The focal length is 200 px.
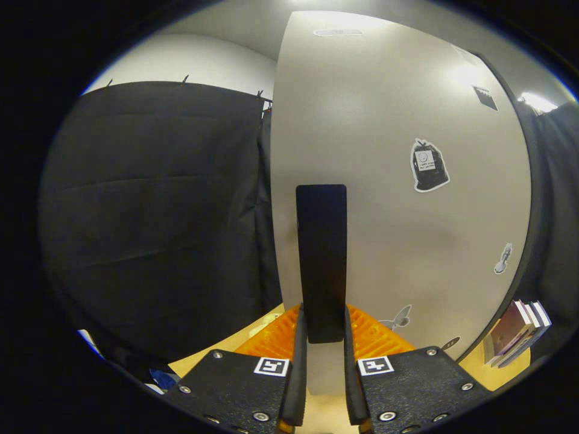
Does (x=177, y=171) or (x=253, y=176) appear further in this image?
(x=253, y=176)

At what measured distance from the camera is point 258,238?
1.059 meters

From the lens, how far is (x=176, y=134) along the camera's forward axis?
798 millimetres

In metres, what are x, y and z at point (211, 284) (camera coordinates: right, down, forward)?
(-0.412, 0.380, 0.898)

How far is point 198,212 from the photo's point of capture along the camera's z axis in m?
0.906

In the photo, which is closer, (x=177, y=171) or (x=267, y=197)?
(x=177, y=171)

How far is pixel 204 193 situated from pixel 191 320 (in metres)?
0.753

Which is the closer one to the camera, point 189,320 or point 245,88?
point 189,320

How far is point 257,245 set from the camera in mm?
1061

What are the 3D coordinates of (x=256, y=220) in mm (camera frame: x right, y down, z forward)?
(-181, 19, 1071)

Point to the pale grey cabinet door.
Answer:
(407, 181)

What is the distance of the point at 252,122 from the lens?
45.29 inches

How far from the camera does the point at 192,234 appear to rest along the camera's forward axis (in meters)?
0.876

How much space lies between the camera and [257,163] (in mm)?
1127

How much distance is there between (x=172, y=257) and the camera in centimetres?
79.2

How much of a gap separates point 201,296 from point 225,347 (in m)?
0.474

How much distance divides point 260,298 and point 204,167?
86.4 centimetres

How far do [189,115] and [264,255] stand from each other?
3.212ft

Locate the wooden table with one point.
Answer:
(189, 363)
